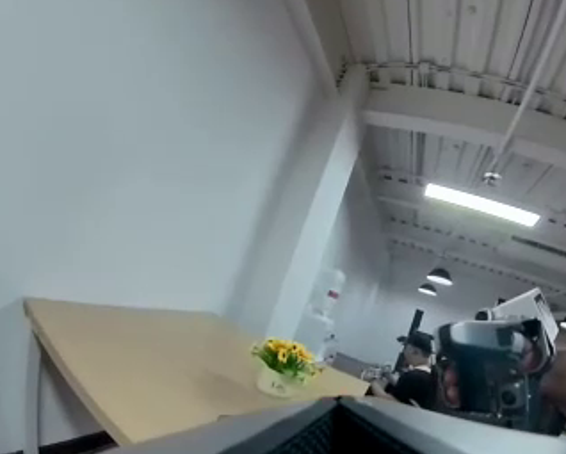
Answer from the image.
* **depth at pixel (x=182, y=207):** 1.24 m
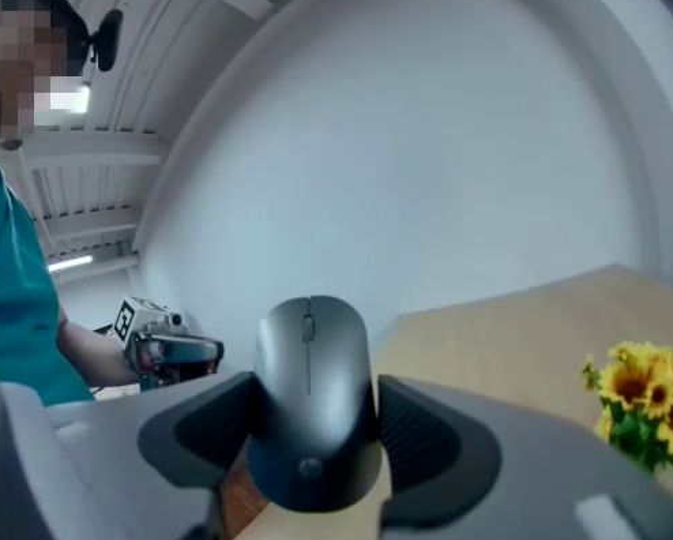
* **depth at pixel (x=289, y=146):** 1.01 m
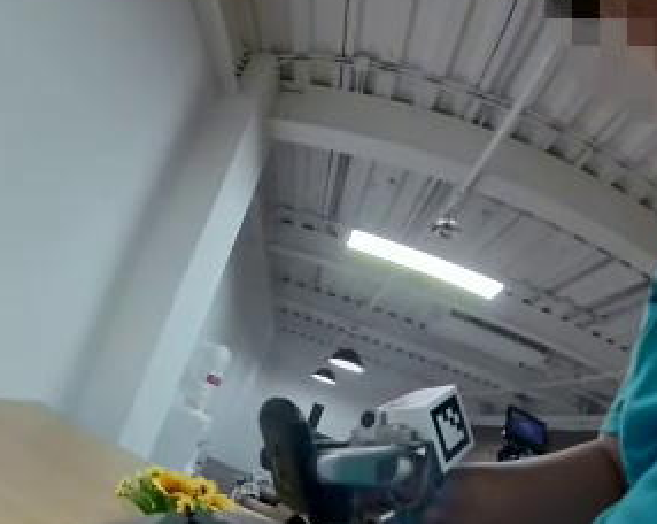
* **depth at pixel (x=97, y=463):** 0.64 m
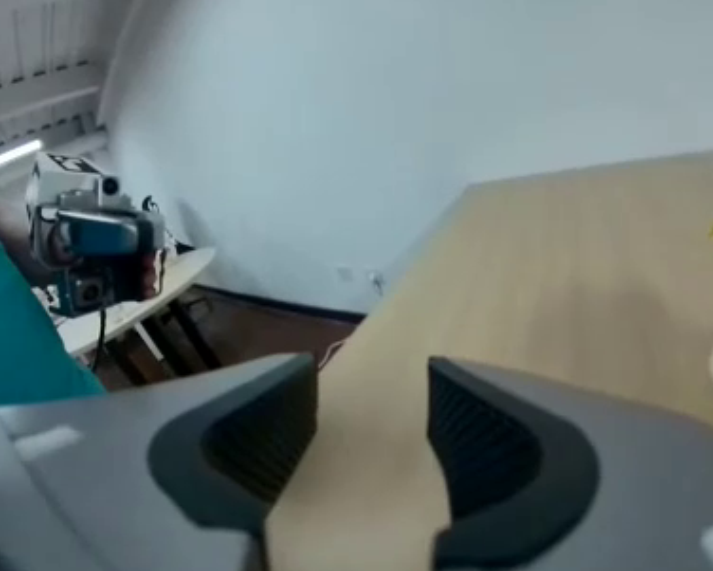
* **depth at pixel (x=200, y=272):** 1.17 m
